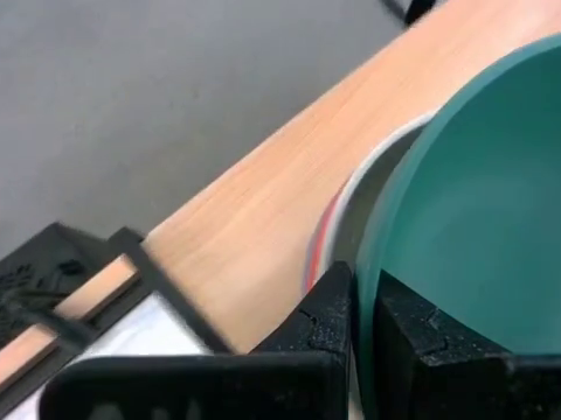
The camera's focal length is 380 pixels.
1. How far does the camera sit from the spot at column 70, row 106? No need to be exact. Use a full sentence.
Along the camera's viewing axis, the spot at column 70, row 106 is 50 inches out.
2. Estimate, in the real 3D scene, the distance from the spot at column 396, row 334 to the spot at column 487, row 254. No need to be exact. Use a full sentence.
The direct distance between the spot at column 396, row 334 and the spot at column 487, row 254 works out to 3 inches.
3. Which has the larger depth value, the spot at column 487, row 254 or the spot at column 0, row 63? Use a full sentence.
When the spot at column 487, row 254 and the spot at column 0, row 63 are compared by camera distance, the farther is the spot at column 0, row 63.
